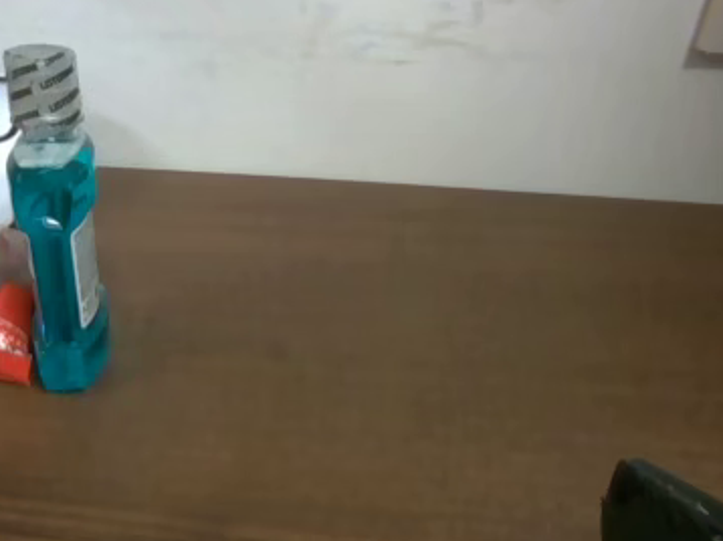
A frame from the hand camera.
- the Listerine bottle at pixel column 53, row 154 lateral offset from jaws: left 0.11 meters
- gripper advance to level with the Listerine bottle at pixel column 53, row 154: 0.22 meters
